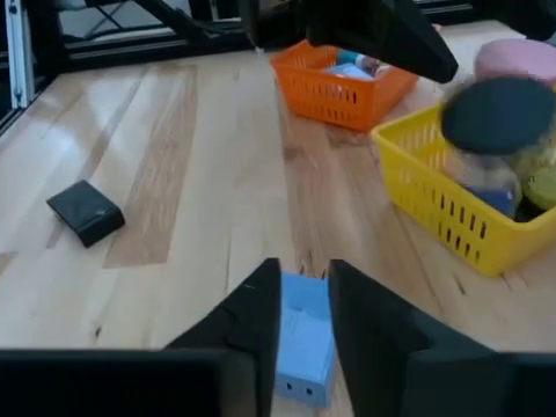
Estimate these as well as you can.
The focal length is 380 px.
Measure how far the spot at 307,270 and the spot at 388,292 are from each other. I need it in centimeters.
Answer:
About 15.8 centimeters.
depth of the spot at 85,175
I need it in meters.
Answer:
About 0.344 meters.
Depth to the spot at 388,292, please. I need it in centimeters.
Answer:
About 8.3 centimeters.
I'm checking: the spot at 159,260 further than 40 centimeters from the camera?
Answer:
Nope.
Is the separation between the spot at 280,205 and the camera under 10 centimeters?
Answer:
Nope.
